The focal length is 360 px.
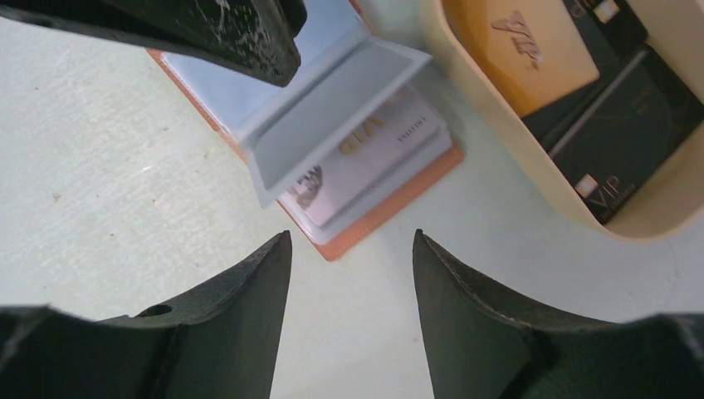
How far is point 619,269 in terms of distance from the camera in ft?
0.777

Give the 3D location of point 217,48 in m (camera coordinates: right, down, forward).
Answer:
(-0.040, -0.043, 0.102)

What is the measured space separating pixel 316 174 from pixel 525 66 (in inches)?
4.95

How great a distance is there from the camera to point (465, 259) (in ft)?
0.749

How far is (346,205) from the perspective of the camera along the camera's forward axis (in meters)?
0.209

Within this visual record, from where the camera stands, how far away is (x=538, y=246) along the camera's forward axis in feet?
0.754

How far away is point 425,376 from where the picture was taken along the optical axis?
0.242 meters

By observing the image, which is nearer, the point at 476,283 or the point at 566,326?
the point at 566,326

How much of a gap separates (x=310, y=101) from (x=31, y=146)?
0.161m

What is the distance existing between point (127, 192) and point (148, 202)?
1.3cm

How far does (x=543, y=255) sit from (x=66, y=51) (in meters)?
0.305

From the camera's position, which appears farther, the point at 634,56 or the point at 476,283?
the point at 634,56

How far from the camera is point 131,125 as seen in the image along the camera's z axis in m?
0.201

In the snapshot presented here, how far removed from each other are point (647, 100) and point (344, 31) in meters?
0.173

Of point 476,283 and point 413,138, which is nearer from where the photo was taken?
point 476,283

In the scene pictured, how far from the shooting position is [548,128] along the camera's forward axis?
0.200m

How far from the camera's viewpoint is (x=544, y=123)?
19.9cm

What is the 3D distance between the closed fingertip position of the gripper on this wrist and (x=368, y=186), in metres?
0.065

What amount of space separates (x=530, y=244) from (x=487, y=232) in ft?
0.099

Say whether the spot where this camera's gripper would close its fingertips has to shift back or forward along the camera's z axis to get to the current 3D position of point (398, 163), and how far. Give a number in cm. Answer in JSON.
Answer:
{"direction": "forward", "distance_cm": 5.7}

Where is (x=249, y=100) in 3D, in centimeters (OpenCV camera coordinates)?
(-5.7, -5.4, 19.4)

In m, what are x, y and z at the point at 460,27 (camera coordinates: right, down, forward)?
(0.056, -0.092, 0.191)

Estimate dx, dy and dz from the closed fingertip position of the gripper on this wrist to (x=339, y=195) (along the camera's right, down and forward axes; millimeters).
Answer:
(-7, -19, 57)

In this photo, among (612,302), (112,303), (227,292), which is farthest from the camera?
(612,302)

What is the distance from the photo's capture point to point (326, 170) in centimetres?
20.0

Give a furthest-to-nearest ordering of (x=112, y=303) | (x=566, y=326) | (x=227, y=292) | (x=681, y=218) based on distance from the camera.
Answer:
(x=112, y=303) → (x=681, y=218) → (x=227, y=292) → (x=566, y=326)

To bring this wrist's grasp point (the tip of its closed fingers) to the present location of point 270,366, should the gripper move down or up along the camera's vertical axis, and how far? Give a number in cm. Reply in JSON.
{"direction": "down", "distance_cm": 3.5}
